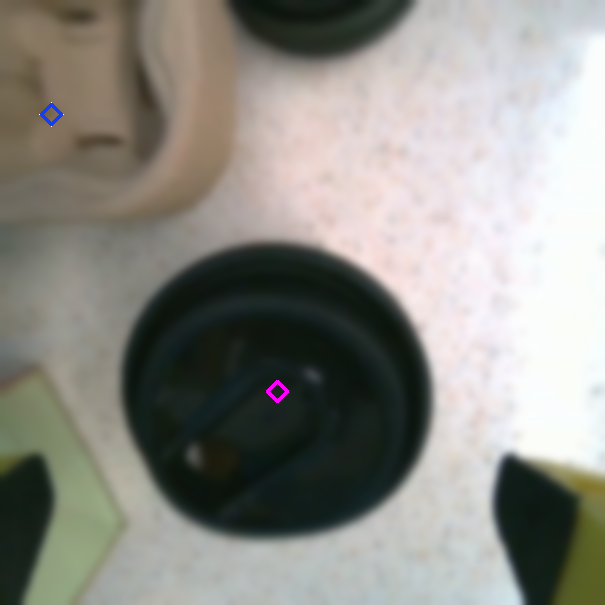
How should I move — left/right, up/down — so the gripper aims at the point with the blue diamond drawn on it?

You'd go 8.9 centimeters left and 5.1 centimeters up.

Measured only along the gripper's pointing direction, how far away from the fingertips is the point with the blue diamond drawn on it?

Still 13.9 centimeters.

